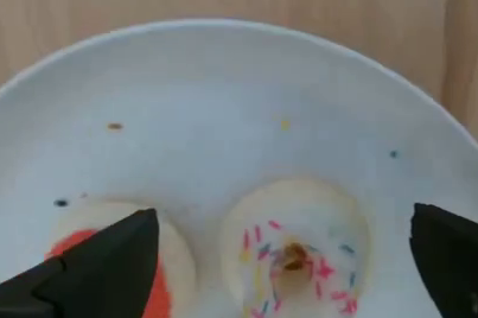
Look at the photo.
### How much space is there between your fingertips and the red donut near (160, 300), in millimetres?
47

